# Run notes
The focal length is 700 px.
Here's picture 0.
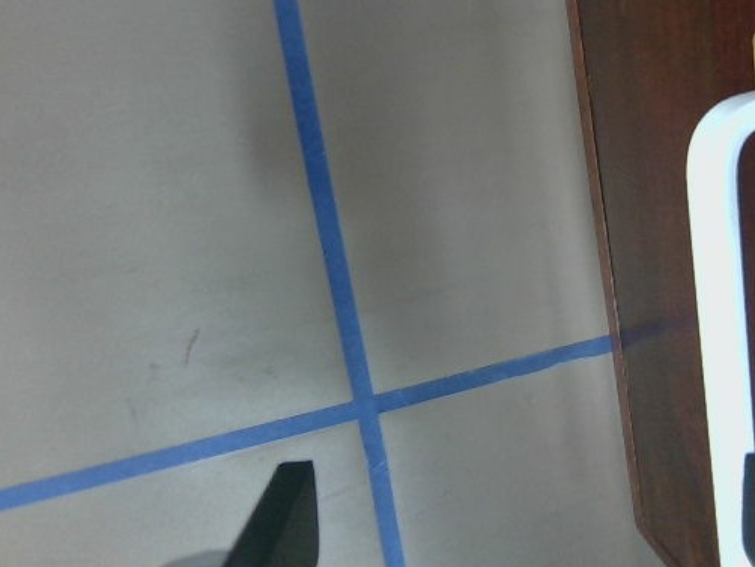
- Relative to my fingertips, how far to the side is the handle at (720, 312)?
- The side offset from the fingertips to the handle at (720, 312) works out to 56 millimetres right.
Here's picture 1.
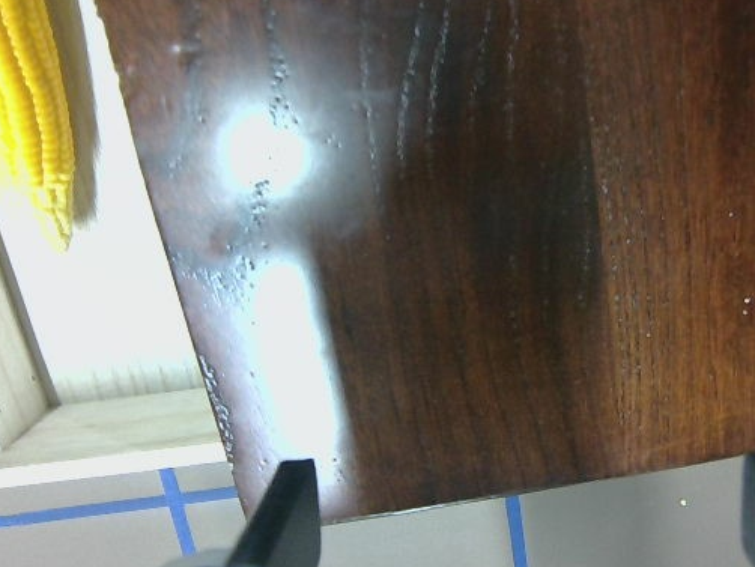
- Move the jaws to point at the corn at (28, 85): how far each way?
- To line the gripper up with the corn at (28, 85), it should move 181 millimetres left and 97 millimetres up.
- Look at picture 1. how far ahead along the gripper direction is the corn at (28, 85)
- Measured along the approach axis, the fingertips are short of the corn at (28, 85) by 115 millimetres.
